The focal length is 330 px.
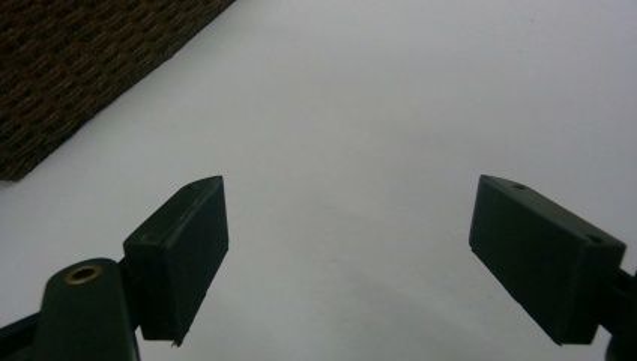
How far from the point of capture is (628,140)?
7.20 inches

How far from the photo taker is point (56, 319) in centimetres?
5.4

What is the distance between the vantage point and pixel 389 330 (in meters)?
0.158

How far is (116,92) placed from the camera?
1.066 ft

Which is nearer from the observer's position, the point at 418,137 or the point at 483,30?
the point at 418,137

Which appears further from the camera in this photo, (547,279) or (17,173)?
(17,173)

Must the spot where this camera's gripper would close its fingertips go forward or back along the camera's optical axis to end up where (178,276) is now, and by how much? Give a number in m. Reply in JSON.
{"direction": "back", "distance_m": 0.041}

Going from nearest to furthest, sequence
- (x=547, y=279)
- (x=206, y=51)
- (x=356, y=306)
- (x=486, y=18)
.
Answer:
(x=547, y=279)
(x=356, y=306)
(x=486, y=18)
(x=206, y=51)

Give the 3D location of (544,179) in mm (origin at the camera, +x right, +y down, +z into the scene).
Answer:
(127, 0, 182)

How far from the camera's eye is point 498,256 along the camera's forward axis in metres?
0.087

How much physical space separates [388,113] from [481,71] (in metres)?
0.076

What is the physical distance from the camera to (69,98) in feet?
0.969

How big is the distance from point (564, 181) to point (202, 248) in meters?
0.192

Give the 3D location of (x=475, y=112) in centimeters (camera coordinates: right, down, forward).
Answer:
(10.6, -4.6, 21.8)

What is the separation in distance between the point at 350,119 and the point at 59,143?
0.273 m

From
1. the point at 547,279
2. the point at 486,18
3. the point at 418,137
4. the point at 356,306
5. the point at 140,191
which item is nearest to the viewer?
the point at 547,279

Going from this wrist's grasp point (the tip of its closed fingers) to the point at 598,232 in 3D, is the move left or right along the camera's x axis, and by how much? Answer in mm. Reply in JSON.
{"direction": "right", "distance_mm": 48}

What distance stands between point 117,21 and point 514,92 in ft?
1.125

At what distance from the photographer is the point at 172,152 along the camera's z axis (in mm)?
265

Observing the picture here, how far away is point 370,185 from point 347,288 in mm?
65

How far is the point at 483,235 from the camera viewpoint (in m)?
0.093

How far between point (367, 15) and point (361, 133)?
14.7 cm

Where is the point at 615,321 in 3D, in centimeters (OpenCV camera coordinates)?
(5.7, 2.7, 6.3)

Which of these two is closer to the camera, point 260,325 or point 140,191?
point 260,325

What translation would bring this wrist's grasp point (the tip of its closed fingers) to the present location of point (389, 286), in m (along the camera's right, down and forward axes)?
(0.028, 0.049, 0.057)

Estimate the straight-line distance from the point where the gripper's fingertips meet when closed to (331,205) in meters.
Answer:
0.092

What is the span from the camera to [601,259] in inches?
2.45
